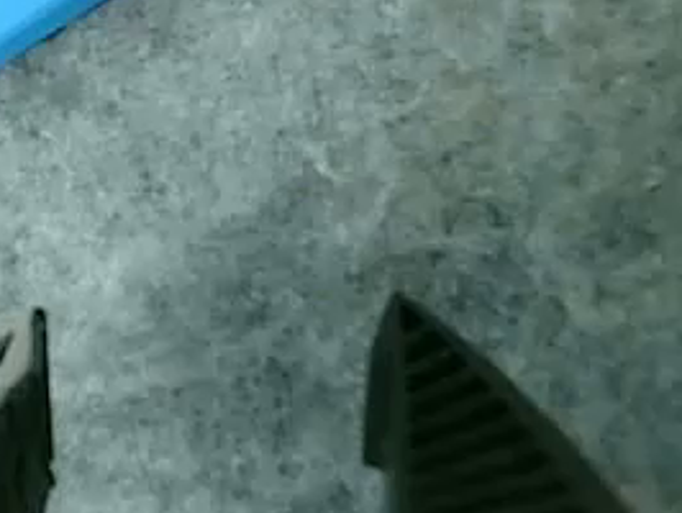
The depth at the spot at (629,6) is 14.4 cm.
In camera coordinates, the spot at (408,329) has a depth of 12.1 cm.
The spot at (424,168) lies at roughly 14.4 cm from the camera.
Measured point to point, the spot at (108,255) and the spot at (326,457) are 3.7 cm apart.
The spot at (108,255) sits 14.6 cm from the camera.
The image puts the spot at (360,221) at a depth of 14.4 cm.
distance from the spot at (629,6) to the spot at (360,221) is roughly 4.1 cm
